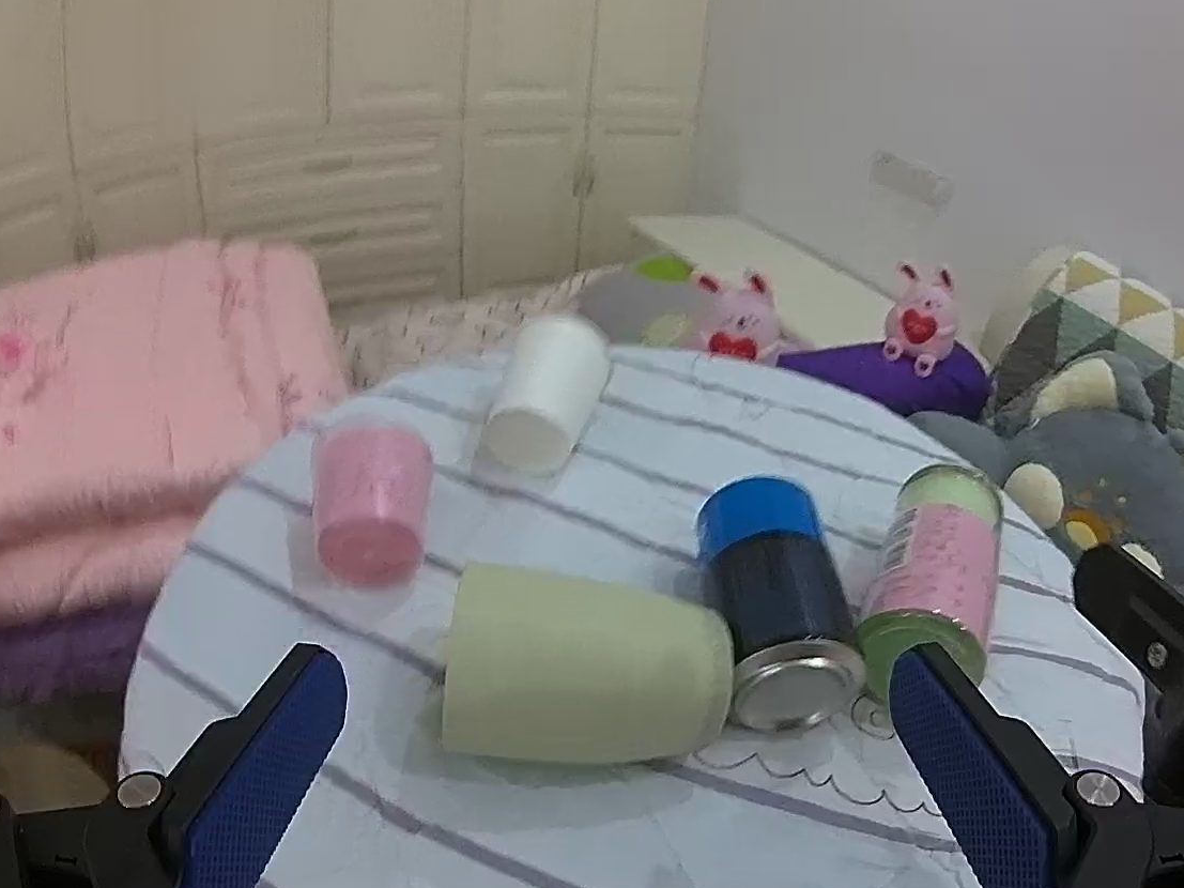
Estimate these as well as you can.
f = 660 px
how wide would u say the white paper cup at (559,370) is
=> 2.3 inches
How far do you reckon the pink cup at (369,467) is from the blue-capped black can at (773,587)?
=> 7.8 inches
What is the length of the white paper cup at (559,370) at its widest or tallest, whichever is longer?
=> 4.2 inches
